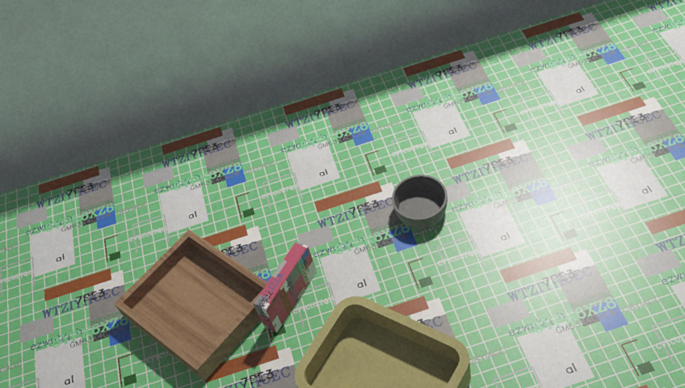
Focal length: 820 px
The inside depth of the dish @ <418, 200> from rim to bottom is 0.8 inches.
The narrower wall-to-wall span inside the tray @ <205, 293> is 3.9 inches.
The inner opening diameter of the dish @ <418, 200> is 2.2 inches.
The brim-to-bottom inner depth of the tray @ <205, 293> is 0.8 inches.
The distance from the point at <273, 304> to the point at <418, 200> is 8.2 inches.
